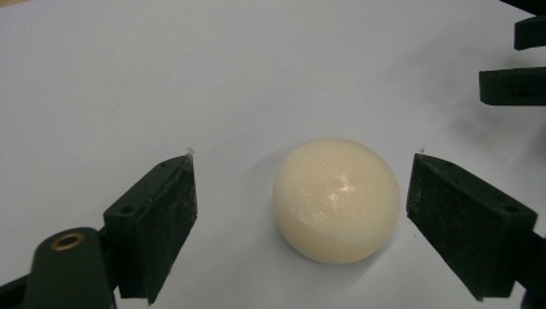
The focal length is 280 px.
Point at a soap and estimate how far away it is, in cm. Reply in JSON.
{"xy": [335, 197], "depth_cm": 13.8}
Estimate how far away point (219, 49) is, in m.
0.253
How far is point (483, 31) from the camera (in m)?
0.287
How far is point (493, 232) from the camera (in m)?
0.065
